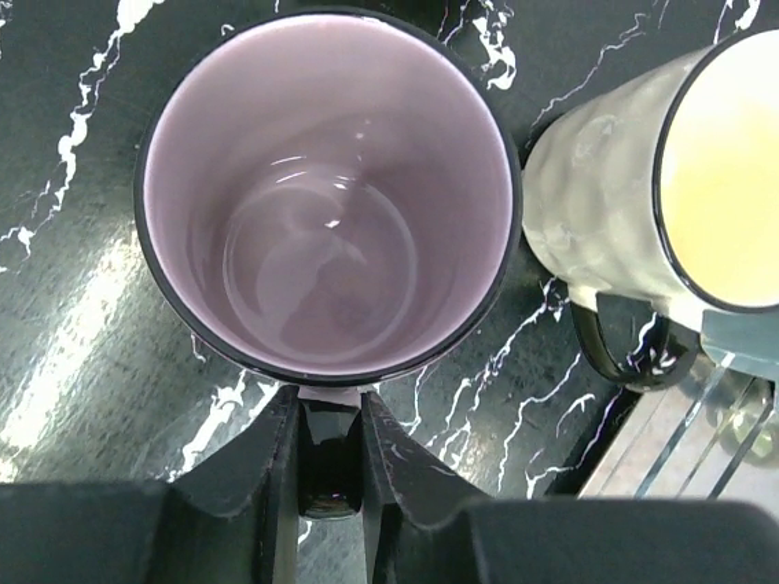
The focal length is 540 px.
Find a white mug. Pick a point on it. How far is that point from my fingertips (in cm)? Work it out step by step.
Where the fingertips would meet: pixel (334, 404), depth ≈ 14.9 cm
White mug: pixel (651, 184), depth ≈ 16.0 cm
Forward = object depth − fingertip depth = 16.0 − 14.9 = 1.1 cm
Right of the fingertips ≈ 9.6 cm
Down from the fingertips ≈ -6.5 cm
Straight-line distance = √(forward² + right² + down²) = √(1.1² + 9.6² + (-6.5)²) = 11.6 cm
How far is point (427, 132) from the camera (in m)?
0.14
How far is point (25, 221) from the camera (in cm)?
20.1
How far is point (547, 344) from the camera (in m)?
0.26
